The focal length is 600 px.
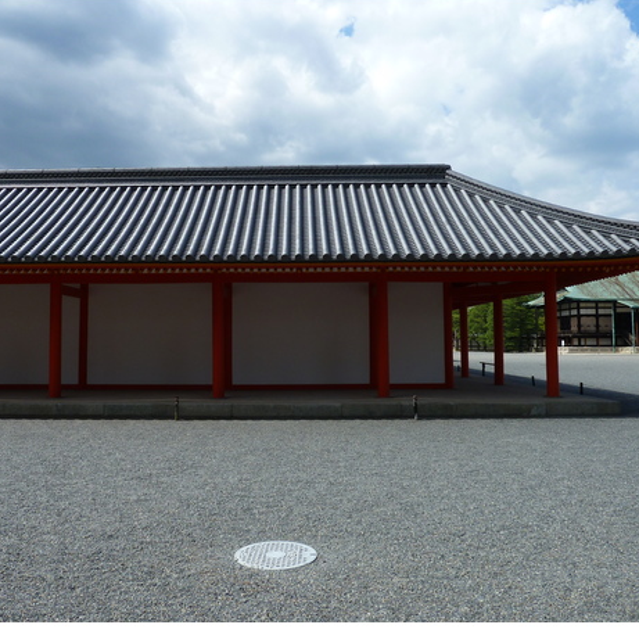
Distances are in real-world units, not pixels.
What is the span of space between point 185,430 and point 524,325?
36.2 m

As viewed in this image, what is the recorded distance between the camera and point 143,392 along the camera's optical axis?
12.7 meters

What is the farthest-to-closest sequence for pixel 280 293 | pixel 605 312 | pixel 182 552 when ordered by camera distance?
pixel 605 312
pixel 280 293
pixel 182 552

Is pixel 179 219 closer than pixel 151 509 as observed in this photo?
No

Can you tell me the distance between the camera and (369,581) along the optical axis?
393 centimetres

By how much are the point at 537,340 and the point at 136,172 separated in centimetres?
3491

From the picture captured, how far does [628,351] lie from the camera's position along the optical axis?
41.4 meters

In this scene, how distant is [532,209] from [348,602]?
11.5 meters

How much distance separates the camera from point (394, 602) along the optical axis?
3.63m

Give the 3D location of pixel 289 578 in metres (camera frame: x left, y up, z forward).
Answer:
(0.20, -1.70, 3.94)

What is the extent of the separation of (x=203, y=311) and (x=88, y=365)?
9.79 feet

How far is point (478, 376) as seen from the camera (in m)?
19.0

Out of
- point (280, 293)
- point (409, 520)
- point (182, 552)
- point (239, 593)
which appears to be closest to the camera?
point (239, 593)

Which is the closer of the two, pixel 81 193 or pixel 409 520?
pixel 409 520

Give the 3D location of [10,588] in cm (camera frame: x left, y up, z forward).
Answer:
(195, -170, 370)

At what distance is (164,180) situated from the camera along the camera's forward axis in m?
15.1

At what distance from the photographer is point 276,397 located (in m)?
12.1

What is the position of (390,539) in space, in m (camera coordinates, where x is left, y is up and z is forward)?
(-0.55, -1.72, 4.72)

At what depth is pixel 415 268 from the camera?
11.3m

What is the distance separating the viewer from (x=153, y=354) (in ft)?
45.2

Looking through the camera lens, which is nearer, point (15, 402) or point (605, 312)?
point (15, 402)

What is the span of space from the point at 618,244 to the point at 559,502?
7159 millimetres

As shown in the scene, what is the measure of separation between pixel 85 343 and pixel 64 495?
840 cm
